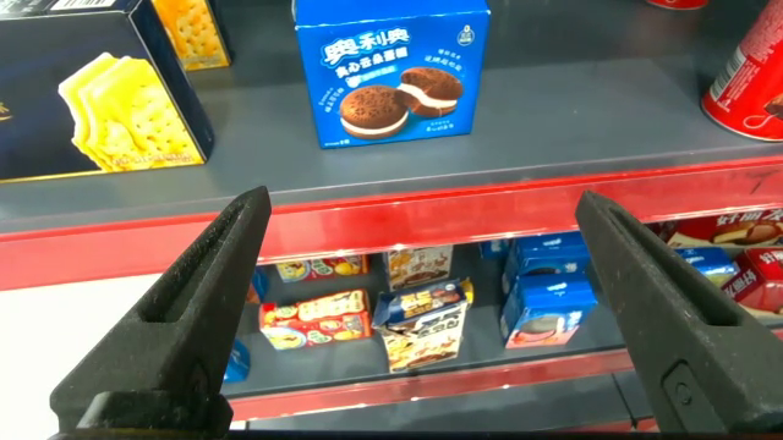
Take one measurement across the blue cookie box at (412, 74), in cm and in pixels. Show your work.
True span ≈ 10.7 cm
Edges: (306, 74), (480, 74)
Apparent span = 480 − 306 = 174 px
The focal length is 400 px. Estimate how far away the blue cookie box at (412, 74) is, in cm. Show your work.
Distance from the camera = focal length × true span ÷ apparent span = 400 × 10.7 ÷ 174 = 24.6 cm
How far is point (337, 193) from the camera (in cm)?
26.1
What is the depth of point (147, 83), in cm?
22.6
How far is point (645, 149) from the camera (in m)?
0.28
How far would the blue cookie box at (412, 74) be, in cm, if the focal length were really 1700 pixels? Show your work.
Distance from the camera = focal length × true span ÷ apparent span = 1700 × 10.7 ÷ 174 = 104.5 cm
